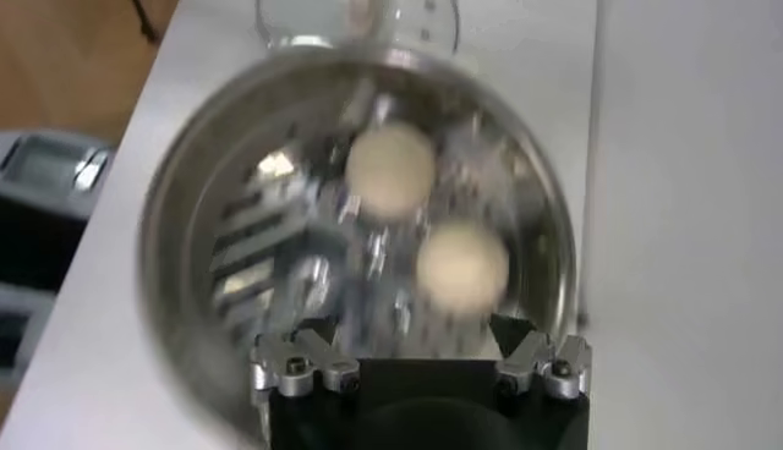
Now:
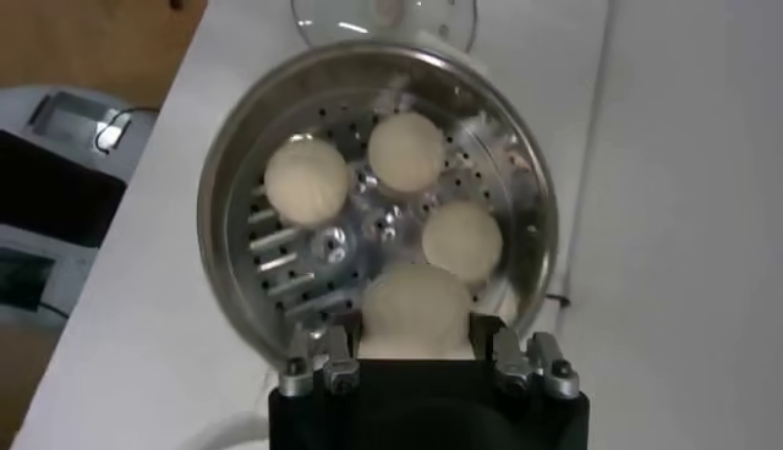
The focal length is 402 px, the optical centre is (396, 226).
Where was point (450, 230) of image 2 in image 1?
[448, 254]
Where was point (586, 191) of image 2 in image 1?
[593, 196]
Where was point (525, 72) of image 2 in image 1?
[515, 75]
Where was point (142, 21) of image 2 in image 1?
[119, 57]
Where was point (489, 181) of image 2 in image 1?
[489, 194]
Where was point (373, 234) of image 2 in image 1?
[358, 268]
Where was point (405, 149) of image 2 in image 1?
[388, 165]
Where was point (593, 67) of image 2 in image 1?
[587, 65]
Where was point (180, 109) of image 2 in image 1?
[143, 140]
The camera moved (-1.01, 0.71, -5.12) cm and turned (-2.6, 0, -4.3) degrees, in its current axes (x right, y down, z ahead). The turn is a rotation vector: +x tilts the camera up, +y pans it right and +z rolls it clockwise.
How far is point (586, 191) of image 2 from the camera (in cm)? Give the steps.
Match in image 1: (593, 196)
Lens distortion: small
Without the rotation = (593, 196) rotated by (2.6, 0, 4.3) degrees = (596, 193)
Shift in x = 596 - 586 = 10 px
Pixels from centre = 596 - 396 = 200 px
Depth = (focal length × move right - pixels from centre × move ahead) / shift = (402 × (-1.01) - 200 × (-5.12)) / 10 = (-406.02 - (-1024)) / 10 = 617.98 / 10 = 61.8 cm
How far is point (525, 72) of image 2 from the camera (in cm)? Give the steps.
Match in image 1: (515, 75)
Lens distortion: small
Without the rotation = (515, 75) rotated by (2.6, 0, 4.3) degrees = (529, 63)
Shift in y = 63 - 72 = -9 px, too small to triangulate
Depth by eye ≈ 63.0 cm
